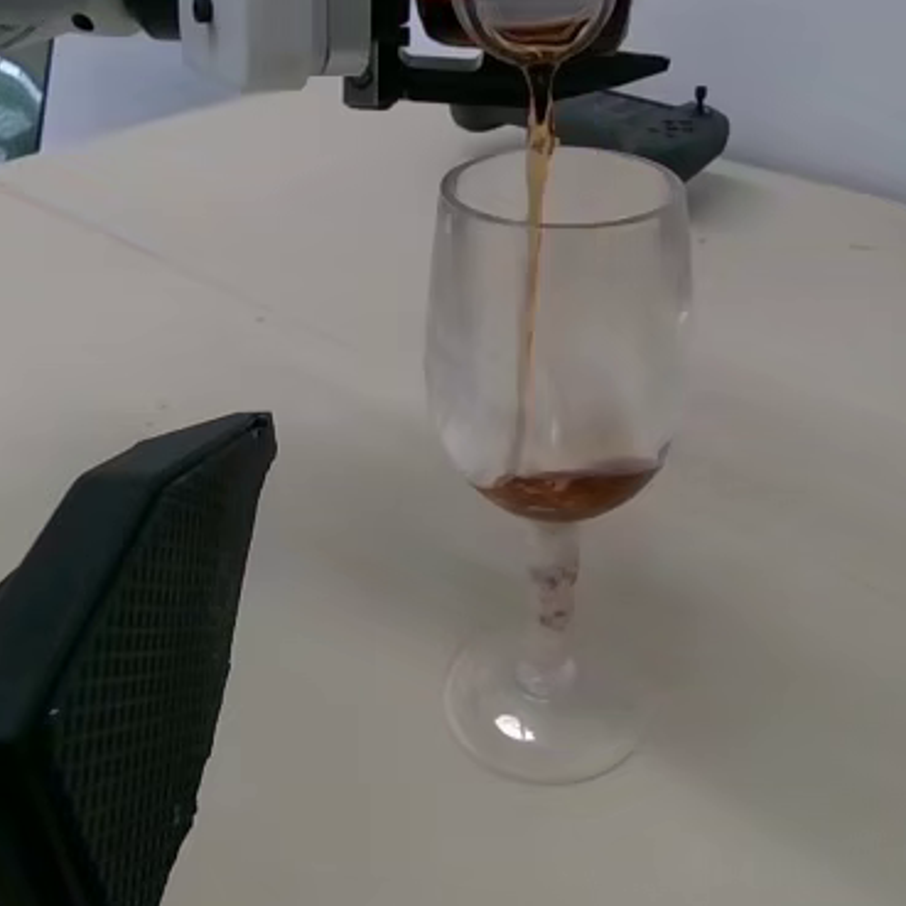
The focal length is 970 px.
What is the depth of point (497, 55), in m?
0.239
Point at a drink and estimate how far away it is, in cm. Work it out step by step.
Location: (568, 497)
Edge pixels: (496, 504), (647, 484)
Apparent size = √((647 − 496)² + (504 − 484)²) = 152 px
Real size ≈ 3.9 cm
Distance = focal length × real size / apparent size = 970 × 3.9 / 152 = 24.9 cm
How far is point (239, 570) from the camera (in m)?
0.092
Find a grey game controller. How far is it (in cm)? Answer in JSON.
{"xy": [681, 141], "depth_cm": 66.0}
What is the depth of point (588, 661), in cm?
33.7
